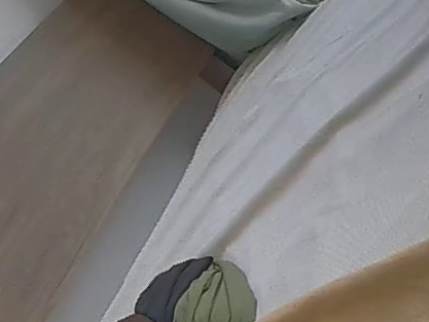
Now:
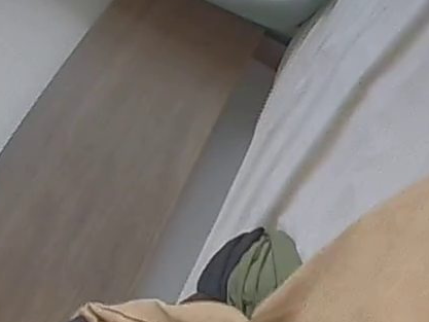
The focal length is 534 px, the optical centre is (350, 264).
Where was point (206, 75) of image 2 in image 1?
[151, 88]
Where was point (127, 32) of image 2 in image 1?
[76, 32]
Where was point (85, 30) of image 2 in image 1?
[35, 24]
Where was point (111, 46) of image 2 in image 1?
[59, 44]
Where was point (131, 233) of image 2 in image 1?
[59, 240]
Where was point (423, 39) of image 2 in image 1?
[394, 96]
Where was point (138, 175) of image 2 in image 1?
[72, 181]
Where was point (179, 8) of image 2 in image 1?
[132, 16]
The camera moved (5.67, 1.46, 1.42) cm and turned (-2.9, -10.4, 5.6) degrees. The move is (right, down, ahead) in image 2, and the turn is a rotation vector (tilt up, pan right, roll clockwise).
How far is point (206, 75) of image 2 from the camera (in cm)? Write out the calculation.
Match in image 1: (151, 88)
Lens distortion: too large to triangulate
Depth ~ 128.3 cm
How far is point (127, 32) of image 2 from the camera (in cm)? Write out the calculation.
Match in image 1: (76, 32)
Lens distortion: too large to triangulate
Depth ~ 120.6 cm
